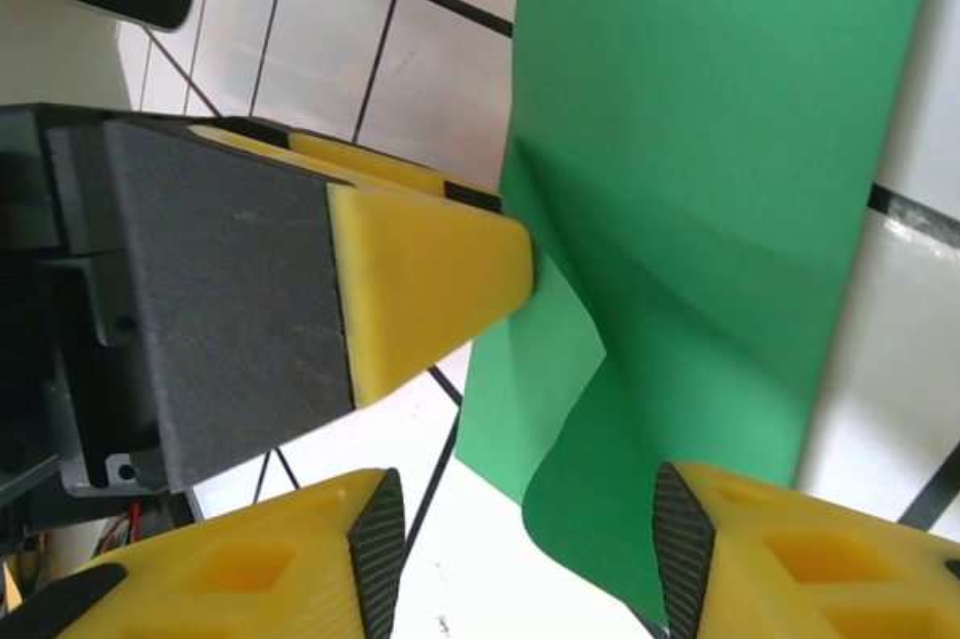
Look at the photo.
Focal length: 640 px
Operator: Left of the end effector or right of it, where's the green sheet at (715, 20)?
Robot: right
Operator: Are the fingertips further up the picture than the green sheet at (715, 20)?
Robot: no
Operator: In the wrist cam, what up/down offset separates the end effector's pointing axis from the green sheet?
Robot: 59 mm up
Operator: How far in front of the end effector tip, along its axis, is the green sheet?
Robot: 70 mm
